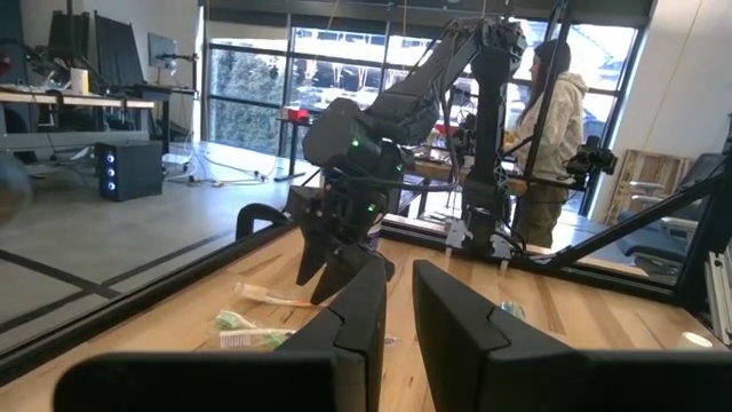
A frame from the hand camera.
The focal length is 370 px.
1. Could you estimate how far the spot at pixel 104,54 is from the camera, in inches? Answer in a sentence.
The spot at pixel 104,54 lies at roughly 134.4 in from the camera.
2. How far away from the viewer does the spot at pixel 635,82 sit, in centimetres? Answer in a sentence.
The spot at pixel 635,82 appears at a camera distance of 379.1 cm.
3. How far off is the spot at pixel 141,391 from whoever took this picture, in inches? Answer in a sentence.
The z-distance from the camera to the spot at pixel 141,391 is 1.4 in.
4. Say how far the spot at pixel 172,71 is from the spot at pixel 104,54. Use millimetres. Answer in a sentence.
The 3D distance between the spot at pixel 172,71 and the spot at pixel 104,54 comes to 757 mm.
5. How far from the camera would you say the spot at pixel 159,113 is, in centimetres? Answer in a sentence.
From where the picture was taken, the spot at pixel 159,113 is about 417.8 cm away.
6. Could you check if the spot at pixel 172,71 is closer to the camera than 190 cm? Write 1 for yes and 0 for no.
0
